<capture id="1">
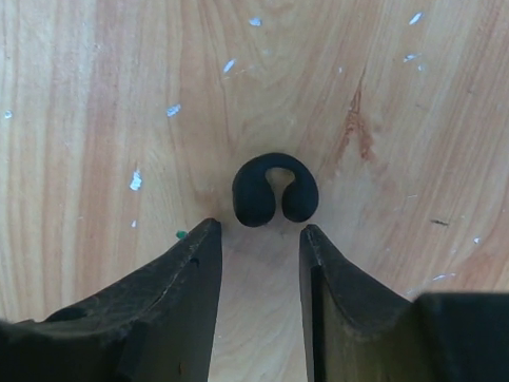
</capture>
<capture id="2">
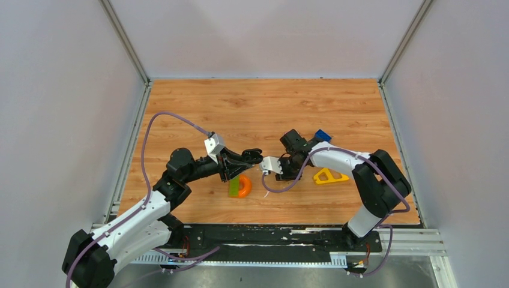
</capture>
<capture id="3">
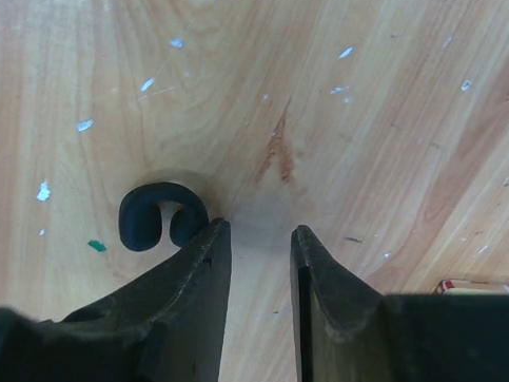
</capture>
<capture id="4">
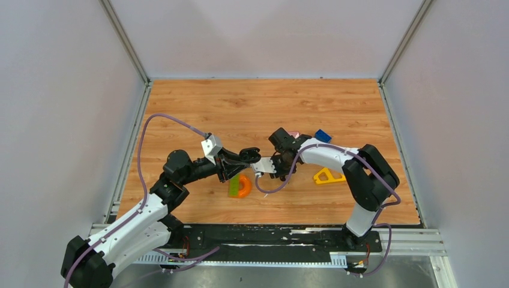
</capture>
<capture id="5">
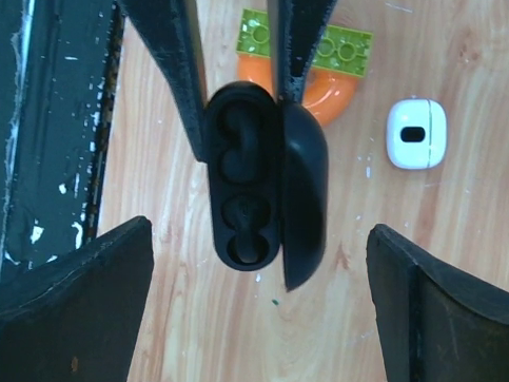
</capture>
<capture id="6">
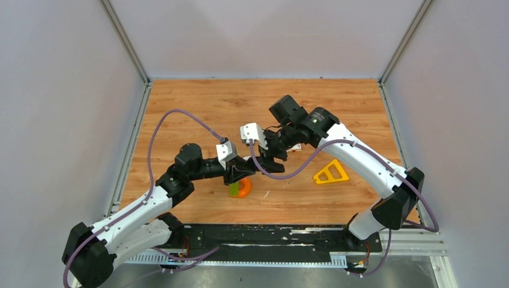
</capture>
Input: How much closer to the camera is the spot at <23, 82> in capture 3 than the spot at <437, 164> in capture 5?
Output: 22.6 cm
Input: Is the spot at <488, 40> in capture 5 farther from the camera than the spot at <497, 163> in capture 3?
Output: yep
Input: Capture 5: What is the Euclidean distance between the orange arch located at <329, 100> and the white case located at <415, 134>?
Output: approximately 7.0 cm
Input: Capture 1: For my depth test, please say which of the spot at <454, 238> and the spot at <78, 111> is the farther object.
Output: the spot at <454, 238>
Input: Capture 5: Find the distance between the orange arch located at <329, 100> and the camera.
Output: approximately 34.5 cm
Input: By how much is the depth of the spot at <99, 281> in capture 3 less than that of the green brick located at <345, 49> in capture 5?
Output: 16.4 cm
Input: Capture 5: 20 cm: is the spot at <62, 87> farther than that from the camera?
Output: yep
